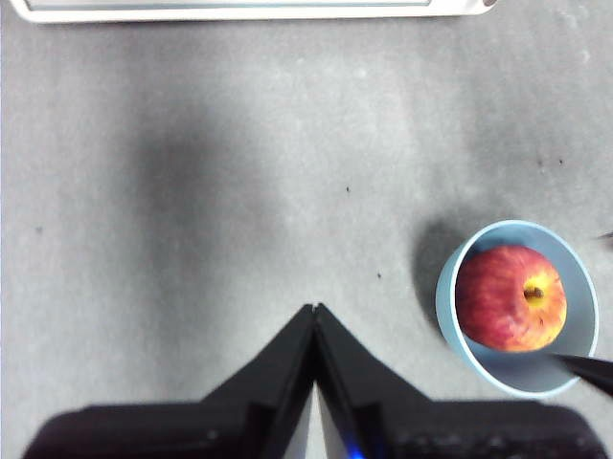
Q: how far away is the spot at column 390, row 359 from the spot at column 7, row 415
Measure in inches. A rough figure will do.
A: 10 in
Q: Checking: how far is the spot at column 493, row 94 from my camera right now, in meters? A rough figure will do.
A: 0.41 m
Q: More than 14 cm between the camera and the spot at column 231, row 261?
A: yes
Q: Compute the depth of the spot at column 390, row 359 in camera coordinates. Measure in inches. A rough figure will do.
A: 13 in
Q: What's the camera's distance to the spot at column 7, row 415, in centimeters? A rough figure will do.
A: 26 cm
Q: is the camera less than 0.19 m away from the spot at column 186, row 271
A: no
